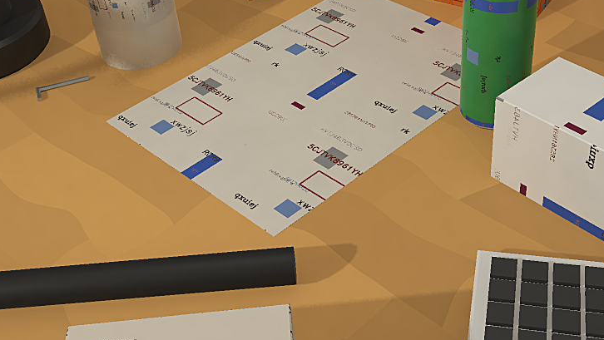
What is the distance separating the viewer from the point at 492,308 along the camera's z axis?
52.6cm

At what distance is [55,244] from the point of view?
2.059ft

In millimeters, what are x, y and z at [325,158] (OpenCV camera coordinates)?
(18, -9, 676)

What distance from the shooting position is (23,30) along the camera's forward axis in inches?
31.61

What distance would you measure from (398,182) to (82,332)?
271 mm

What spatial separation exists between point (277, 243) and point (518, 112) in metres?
0.19

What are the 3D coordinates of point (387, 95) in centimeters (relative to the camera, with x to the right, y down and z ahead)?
(7.1, -6.2, 73.3)

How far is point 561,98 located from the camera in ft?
1.94

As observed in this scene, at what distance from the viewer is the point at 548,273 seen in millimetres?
547

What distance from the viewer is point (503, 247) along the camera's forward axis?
588mm

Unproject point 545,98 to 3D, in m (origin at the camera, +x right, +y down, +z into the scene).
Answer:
(0.164, -0.048, 0.591)

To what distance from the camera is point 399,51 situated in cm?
78.3

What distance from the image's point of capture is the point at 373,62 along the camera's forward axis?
77.3cm

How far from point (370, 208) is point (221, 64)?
237 millimetres

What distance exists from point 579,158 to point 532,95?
2.28 inches

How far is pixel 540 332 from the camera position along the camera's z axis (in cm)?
50.9
